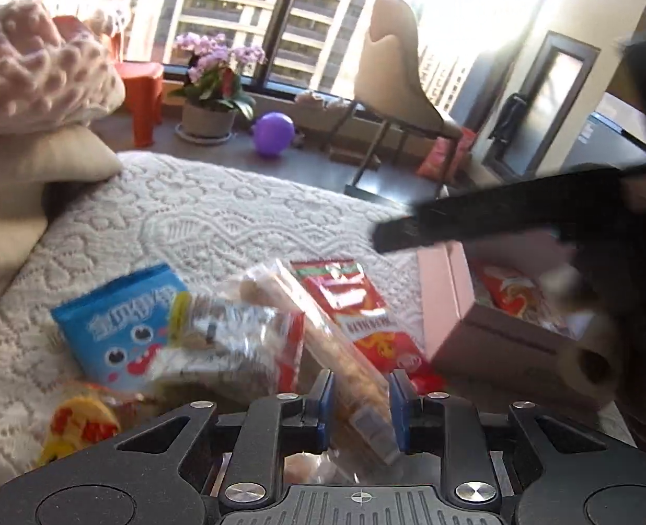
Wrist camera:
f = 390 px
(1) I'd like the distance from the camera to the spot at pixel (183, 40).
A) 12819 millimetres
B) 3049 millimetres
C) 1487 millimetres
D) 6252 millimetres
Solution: C
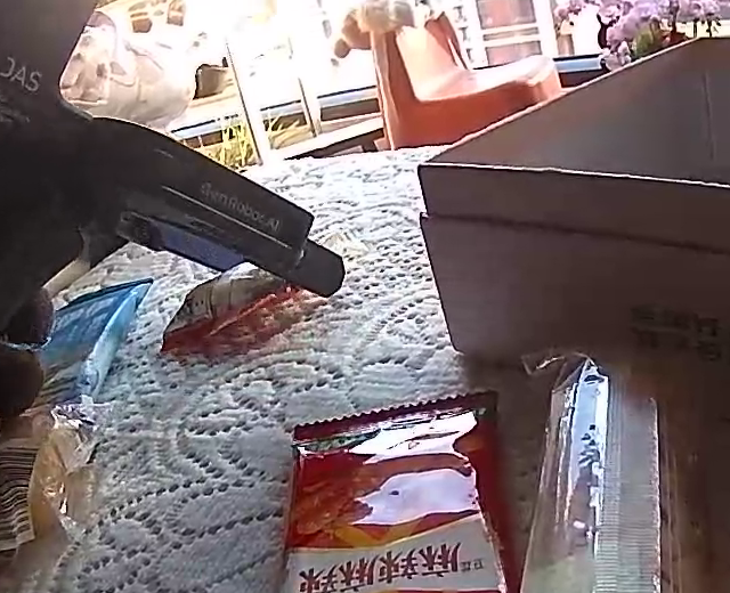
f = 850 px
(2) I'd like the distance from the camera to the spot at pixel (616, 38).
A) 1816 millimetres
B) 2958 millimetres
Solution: A
